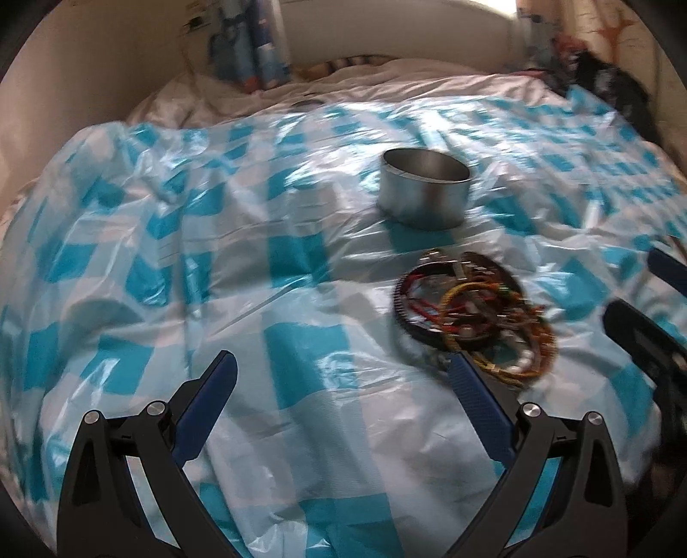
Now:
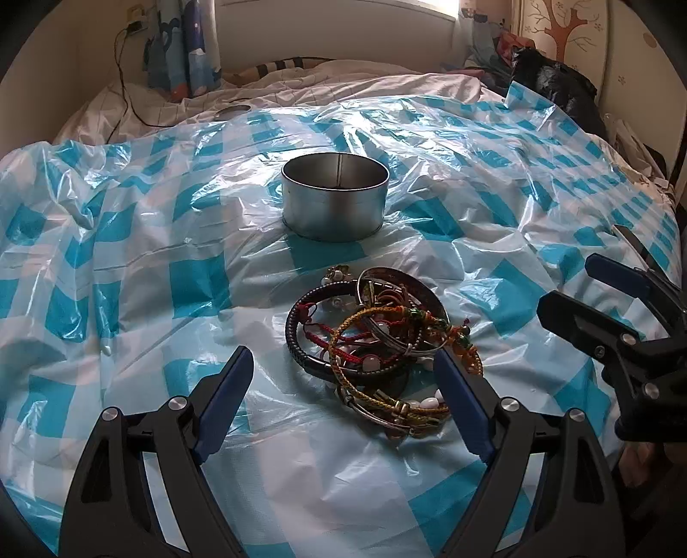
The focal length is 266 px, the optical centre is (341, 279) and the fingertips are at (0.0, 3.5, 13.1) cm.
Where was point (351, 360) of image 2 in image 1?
[449, 329]
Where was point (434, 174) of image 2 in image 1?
[511, 174]
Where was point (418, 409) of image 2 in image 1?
[507, 372]
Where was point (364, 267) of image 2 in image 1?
[457, 251]
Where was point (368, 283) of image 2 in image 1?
[462, 264]
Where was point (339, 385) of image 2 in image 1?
[441, 349]
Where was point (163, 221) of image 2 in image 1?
[256, 200]
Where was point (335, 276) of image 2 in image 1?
[433, 257]
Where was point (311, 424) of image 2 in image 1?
[413, 383]
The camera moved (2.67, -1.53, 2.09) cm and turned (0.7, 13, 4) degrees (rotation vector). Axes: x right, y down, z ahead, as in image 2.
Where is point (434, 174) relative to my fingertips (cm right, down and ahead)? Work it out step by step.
Match in image 1: (511, 174)
Lens distortion: too large to triangulate
Depth: about 27.7 cm
Right of the camera: about 10.8 cm
Down from the camera: about -12.2 cm
Offset = (right, down, depth) - fingertips = (10.8, -12.2, 27.7) - (0.0, 3.5, 13.1) = (10.8, -15.7, 14.6) cm
If I closed now, would that point be between the fingertips? no
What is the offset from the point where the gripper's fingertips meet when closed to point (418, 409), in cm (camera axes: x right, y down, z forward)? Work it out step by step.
Match in image 1: (507, 372)
Lens distortion: large, but it mostly cancels out here
Corrected for the turn = (507, 372) rotated by (-0.7, -13, -4) degrees = (438, 357)
Shift in y = 357 - 409 = -52 px
Pixels from centre = 357 - 279 = 78 px
Depth = (focal length * move down - pixels from centre * move ahead) / shift = (266 * (-1.53) - 78 * 2.09) / (-52) = (-406.98 - 163.02) / (-52) = -570 / (-52) = 11.0 cm
Right of the camera: about 3.6 cm
Down from the camera: about 6.1 cm
Offset = (right, down, depth) - fingertips = (3.6, 6.1, 11.0) - (0.0, 3.5, 13.1) = (3.6, 2.6, -2.1) cm
If I closed now, would that point be between the fingertips? no
